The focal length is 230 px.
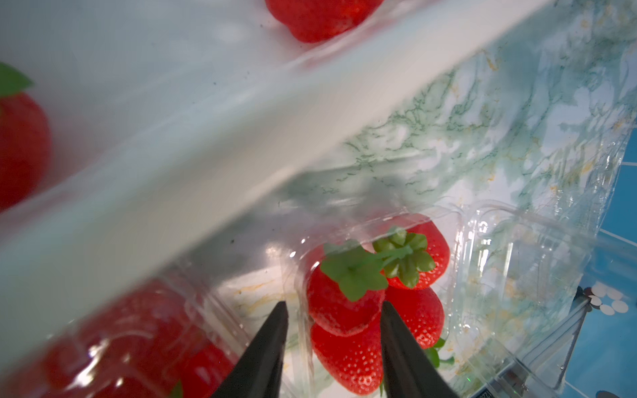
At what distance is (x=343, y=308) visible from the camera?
4.07 inches

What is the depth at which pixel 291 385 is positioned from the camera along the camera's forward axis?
0.147 meters

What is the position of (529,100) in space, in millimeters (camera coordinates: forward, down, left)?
(167, -73, -168)

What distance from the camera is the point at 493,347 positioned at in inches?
10.85

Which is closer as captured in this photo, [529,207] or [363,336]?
[363,336]

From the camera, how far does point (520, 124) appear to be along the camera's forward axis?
6.74 inches

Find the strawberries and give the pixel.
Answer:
(346, 310)

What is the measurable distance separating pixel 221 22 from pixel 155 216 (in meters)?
0.071

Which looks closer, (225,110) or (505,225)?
(225,110)

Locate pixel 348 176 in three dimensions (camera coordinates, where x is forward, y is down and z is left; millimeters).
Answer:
(119, -12, -16)

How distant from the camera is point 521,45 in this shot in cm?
14.6

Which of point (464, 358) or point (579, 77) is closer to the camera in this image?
point (579, 77)

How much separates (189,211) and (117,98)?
0.138ft

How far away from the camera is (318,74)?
3.83 inches

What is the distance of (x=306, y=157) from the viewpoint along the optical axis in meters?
0.107

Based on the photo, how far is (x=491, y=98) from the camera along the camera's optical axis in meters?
0.148

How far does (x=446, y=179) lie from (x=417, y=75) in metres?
0.071

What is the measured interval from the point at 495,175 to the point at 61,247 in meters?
0.252
